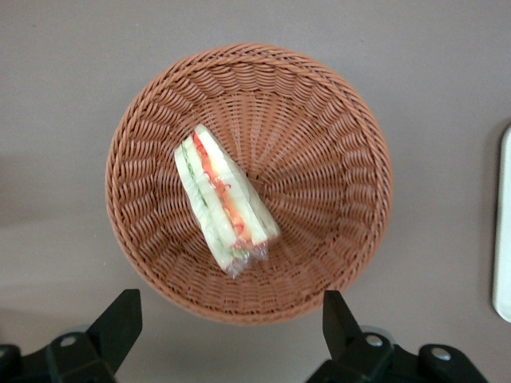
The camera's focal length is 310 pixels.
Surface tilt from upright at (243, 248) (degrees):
73°
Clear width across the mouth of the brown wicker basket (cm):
27.2 cm
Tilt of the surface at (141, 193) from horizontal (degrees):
63°
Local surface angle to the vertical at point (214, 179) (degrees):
49°
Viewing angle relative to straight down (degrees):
12°
